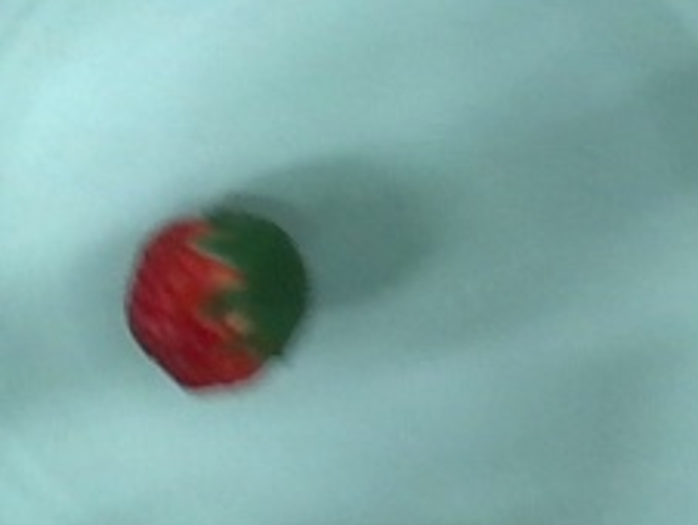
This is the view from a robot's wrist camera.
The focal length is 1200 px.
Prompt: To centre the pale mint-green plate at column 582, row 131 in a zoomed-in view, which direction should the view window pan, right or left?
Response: right

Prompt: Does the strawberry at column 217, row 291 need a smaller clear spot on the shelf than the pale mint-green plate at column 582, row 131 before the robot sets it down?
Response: yes

